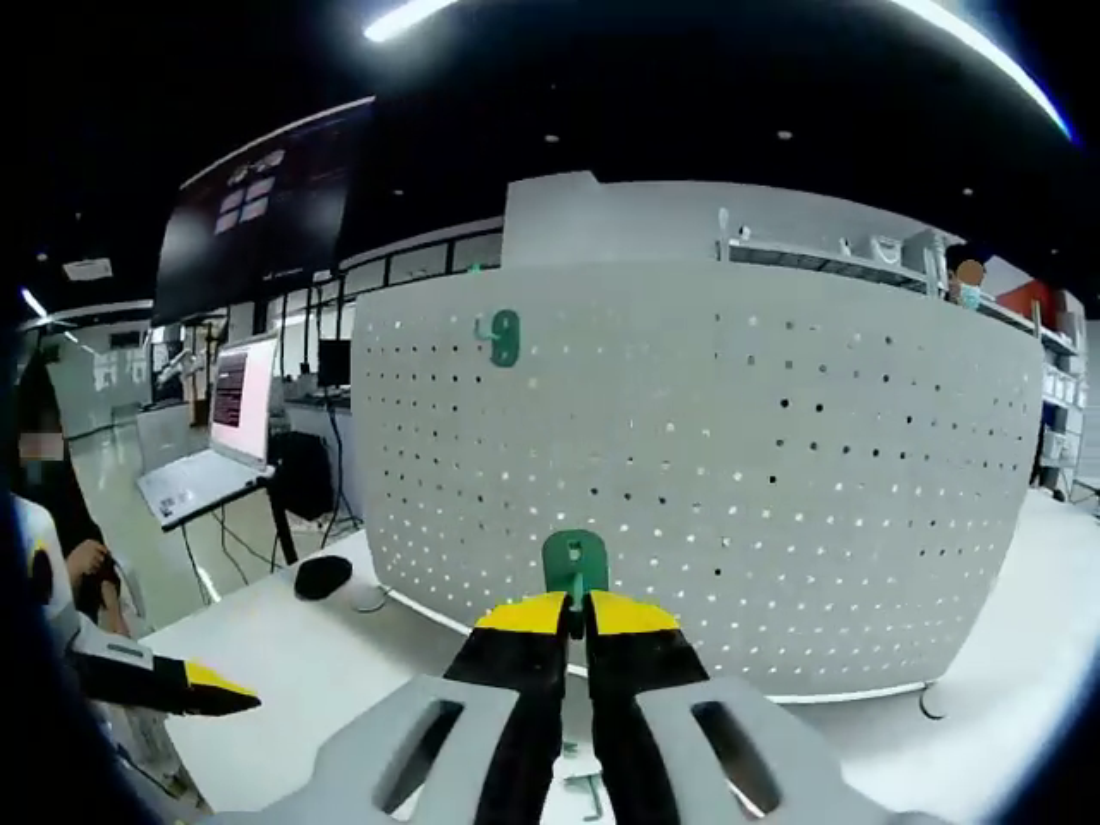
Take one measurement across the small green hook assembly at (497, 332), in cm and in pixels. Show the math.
Real size ~ 4.3 cm
Edge pixels: (497, 311), (497, 365)
Size in pixels = 365 - 311 = 54 px
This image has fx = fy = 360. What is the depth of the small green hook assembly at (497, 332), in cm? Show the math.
Distance = focal length * real size / size in pixels = 360 * 4.3 / 54 = 28.7 cm
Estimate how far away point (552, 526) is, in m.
0.287
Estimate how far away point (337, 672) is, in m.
0.248
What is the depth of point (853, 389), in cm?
18.9
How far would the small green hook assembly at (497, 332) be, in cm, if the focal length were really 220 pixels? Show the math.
Distance = focal length * real size / size in pixels = 220 * 4.3 / 54 = 17.5 cm
